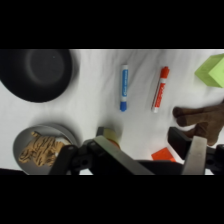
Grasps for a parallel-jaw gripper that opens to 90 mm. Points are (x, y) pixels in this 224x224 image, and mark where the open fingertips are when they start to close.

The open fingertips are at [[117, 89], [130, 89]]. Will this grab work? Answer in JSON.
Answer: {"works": true}

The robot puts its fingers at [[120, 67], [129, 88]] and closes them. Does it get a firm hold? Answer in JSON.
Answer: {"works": false, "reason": "slips"}

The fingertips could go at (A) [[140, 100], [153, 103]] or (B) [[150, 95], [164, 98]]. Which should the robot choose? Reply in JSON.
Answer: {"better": "B", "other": "finger_hits_object"}

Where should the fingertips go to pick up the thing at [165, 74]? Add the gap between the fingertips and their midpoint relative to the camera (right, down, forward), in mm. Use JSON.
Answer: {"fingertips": [[153, 89], [166, 91]], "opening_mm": 36, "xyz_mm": [126, -62, 324]}

